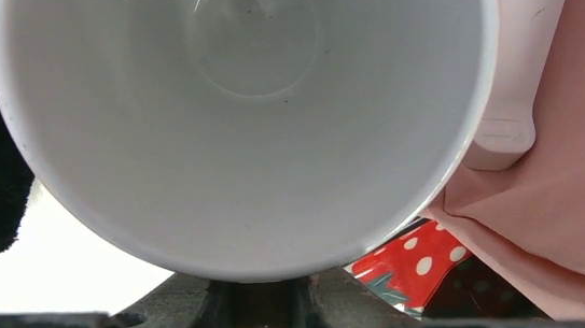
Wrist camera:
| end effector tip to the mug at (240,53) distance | 5.4 cm |
